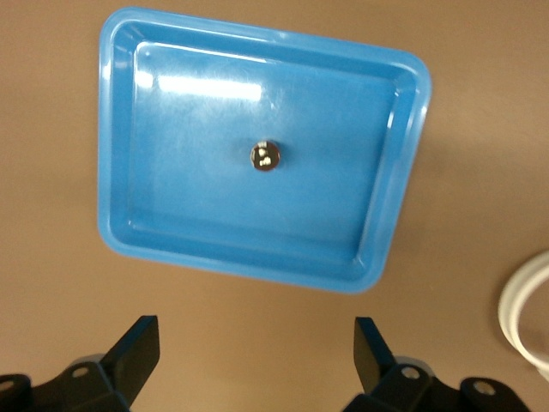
Measured from the camera, the blue tray at (129, 241) is 0.392 m away.
Measured from the camera, the surface at (277, 390) is 0.472 m away.
Measured from the camera, the surface at (259, 387) is 0.471 m away.
Measured from the camera, the surface at (146, 31) is 0.332 m away.
Measured from the camera, the surface at (57, 254) is 0.424 m away.
Measured from the camera, the surface at (109, 299) is 0.440 m away.
The surface at (235, 44) sits 0.333 m from the camera.
